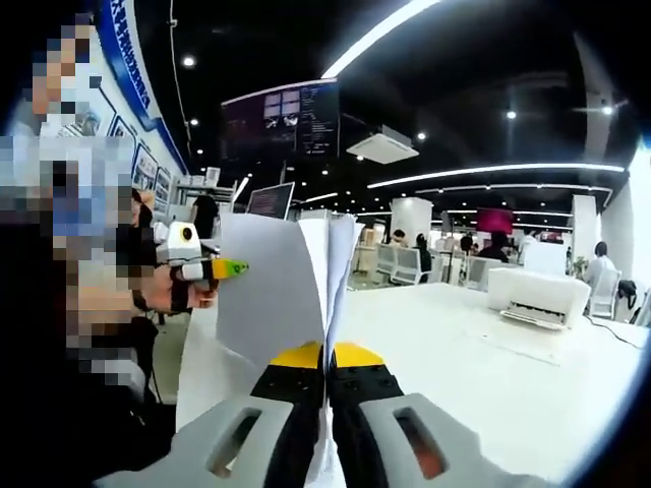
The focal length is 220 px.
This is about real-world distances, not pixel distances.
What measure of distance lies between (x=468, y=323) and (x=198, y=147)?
521.7cm

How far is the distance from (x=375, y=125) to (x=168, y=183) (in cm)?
383.5

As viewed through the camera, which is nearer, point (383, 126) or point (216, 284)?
point (216, 284)

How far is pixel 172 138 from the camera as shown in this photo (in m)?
2.720

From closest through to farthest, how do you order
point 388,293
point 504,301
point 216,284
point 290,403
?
1. point 290,403
2. point 216,284
3. point 504,301
4. point 388,293

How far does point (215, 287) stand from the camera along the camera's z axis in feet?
0.993

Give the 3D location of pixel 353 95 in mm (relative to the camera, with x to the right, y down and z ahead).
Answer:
(364, -2015, 2301)

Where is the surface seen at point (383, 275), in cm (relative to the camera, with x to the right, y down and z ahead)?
(106.7, 51.3, 382.4)

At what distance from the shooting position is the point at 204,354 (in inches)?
10.54

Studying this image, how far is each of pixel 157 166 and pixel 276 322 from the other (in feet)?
11.744

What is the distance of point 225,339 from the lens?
293mm

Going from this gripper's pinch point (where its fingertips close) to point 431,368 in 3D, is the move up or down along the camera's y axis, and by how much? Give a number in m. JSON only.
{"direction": "down", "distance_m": 0.147}

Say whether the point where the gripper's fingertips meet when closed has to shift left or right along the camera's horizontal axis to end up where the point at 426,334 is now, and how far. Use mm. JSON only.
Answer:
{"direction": "right", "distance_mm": 219}

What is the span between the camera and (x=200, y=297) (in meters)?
0.307

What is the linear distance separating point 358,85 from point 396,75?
1.684 feet

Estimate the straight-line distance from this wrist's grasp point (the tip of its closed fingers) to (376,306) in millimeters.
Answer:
539

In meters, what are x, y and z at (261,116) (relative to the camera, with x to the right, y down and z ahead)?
(-0.279, -0.571, 0.779)

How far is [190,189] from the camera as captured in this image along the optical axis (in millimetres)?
4037

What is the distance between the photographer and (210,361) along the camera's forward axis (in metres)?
0.254

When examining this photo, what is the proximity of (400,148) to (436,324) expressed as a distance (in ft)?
10.613

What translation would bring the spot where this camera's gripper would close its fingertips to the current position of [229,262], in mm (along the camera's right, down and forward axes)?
(-138, -35, 133)

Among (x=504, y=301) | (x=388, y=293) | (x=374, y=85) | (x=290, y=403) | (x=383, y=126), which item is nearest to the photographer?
(x=290, y=403)

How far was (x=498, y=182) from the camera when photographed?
3.804 meters

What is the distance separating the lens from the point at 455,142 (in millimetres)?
2871

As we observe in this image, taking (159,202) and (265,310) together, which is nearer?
(265,310)

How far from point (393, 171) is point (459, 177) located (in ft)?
5.494
